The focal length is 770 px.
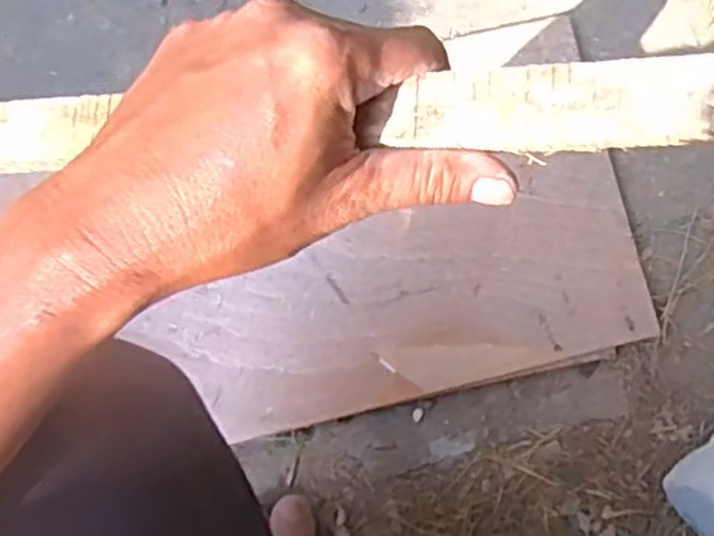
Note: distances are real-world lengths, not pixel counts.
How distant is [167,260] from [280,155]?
0.047m

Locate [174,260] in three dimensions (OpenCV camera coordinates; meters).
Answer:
(-0.054, -0.004, 0.253)

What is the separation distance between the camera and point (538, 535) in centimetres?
62.7

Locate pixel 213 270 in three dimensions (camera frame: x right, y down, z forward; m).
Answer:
(-0.043, 0.000, 0.259)

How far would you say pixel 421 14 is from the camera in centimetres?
69.9

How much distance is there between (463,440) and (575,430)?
0.093 metres

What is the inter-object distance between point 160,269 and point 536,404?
0.454m

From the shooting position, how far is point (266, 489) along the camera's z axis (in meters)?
0.668

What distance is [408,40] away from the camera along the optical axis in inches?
10.54

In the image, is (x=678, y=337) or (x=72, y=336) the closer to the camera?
(x=72, y=336)

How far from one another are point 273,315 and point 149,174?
16.92 inches

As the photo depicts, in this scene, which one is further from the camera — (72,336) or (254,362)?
(254,362)

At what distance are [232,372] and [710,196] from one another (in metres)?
0.429

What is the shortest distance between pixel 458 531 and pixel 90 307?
0.467 m

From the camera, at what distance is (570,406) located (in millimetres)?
634

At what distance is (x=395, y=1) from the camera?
2.329 feet

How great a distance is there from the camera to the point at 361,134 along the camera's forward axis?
27.5 centimetres

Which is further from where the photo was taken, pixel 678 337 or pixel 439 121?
pixel 678 337

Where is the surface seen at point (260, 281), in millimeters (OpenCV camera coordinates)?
(-76, 9, 678)

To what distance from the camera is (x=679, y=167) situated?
2.083 ft

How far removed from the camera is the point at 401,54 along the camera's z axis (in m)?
0.263
